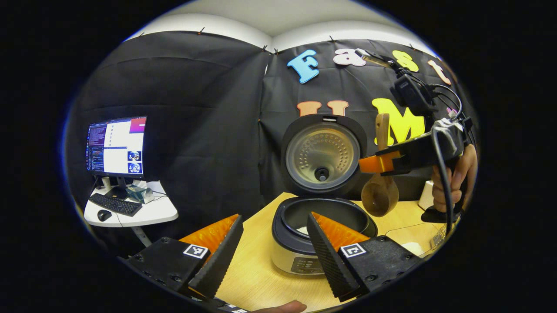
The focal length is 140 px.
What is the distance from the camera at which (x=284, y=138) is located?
0.33 metres

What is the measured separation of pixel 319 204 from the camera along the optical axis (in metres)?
0.34

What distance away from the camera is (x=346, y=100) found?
667 millimetres

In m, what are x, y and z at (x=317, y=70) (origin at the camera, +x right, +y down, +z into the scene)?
(0.276, -0.686, 0.745)

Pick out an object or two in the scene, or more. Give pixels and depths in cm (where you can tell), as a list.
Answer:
- wooden spoon (379, 191)
- rice cooker (300, 243): 18.9 cm
- wooden table (256, 264)
- monitor (115, 146)

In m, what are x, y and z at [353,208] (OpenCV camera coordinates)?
(0.186, 0.142, 0.280)

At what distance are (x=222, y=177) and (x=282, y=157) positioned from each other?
2.018 feet

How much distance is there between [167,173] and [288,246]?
0.74m

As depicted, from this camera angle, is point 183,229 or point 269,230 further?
point 183,229

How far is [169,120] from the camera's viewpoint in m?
0.53

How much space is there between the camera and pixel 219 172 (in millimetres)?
806

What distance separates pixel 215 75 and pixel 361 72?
0.90 metres

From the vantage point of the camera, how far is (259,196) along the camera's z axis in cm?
103.8

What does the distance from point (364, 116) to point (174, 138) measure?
1.03 metres

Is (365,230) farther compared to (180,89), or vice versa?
(180,89)

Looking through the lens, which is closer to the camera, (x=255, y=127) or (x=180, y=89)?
(x=180, y=89)

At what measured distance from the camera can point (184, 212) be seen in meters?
0.64

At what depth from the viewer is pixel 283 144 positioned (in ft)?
1.09
